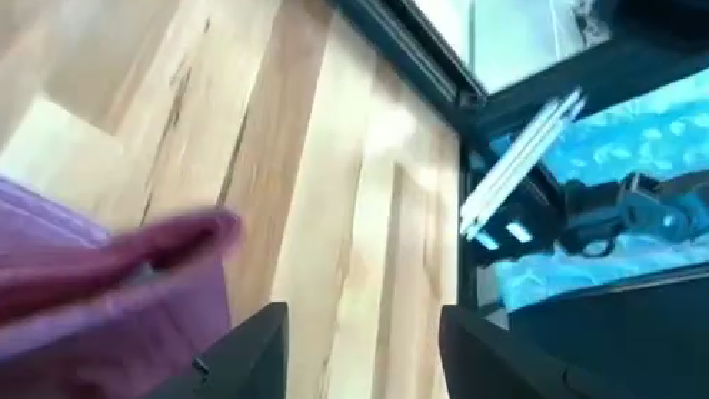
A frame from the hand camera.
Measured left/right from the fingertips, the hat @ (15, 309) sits 117 millimetres left.
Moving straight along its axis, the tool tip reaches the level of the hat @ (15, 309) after 41 millimetres.
